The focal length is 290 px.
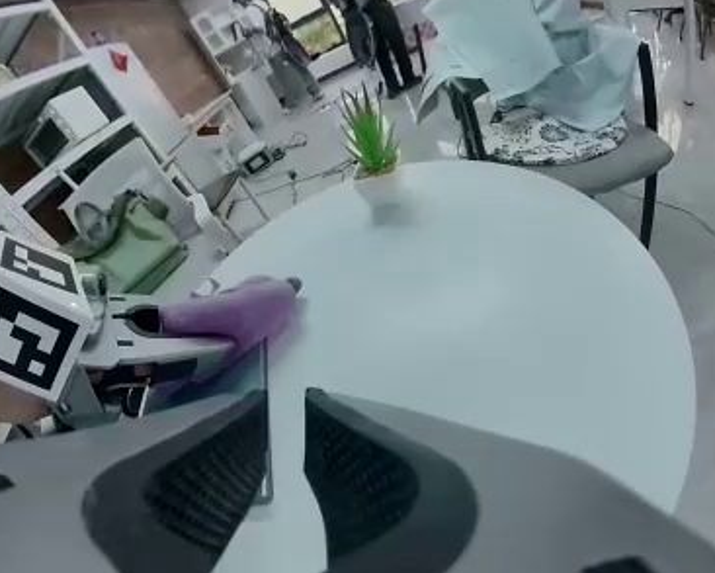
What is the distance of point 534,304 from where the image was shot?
20.8 cm

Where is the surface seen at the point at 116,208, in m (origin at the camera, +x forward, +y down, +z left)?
(0.849, -0.279, 0.904)

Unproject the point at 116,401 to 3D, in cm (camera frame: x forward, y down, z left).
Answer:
(17.1, 9.5, 17.4)

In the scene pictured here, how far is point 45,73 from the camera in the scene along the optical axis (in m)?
0.66

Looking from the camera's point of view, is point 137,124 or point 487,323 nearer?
point 487,323

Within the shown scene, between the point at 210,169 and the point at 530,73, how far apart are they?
2.17 m

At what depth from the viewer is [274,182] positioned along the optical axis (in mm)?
2245

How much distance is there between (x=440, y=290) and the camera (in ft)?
0.81

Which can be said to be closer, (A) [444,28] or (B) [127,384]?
(B) [127,384]

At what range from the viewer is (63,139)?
2.908 feet

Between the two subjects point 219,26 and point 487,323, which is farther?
point 219,26

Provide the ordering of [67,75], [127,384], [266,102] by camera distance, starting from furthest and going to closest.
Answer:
[266,102] > [67,75] > [127,384]

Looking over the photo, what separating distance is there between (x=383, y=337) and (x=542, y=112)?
2.711 ft

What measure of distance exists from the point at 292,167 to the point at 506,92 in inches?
78.81

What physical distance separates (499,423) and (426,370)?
0.192 feet

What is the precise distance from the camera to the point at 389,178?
302mm

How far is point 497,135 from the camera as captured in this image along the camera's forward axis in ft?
2.24

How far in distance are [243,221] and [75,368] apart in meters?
2.03

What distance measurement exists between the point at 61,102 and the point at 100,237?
81.0 cm

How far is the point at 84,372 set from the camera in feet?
0.42

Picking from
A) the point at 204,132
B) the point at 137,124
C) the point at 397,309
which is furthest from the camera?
the point at 204,132

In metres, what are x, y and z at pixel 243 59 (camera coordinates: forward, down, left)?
(3.352, -3.361, 1.565)

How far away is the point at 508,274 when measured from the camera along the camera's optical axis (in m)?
0.23
